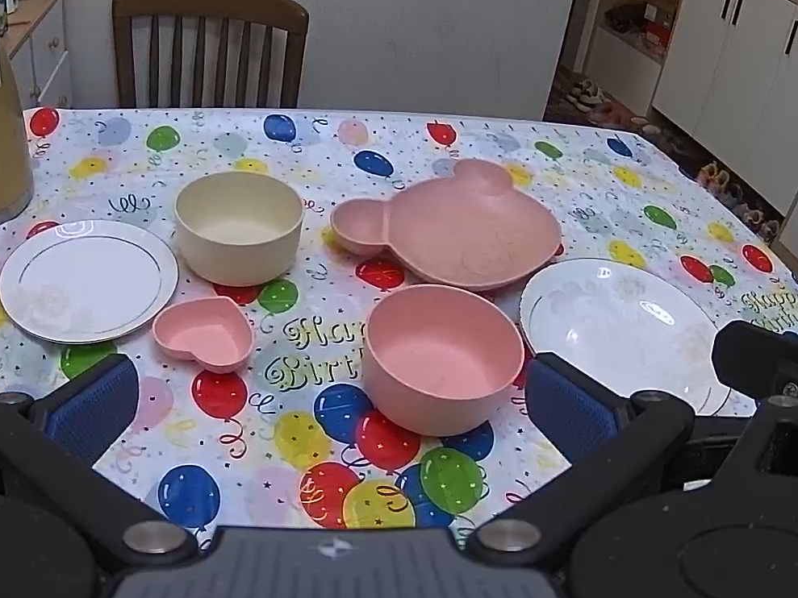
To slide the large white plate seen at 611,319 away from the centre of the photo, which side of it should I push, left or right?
left
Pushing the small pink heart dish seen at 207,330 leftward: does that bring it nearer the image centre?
no
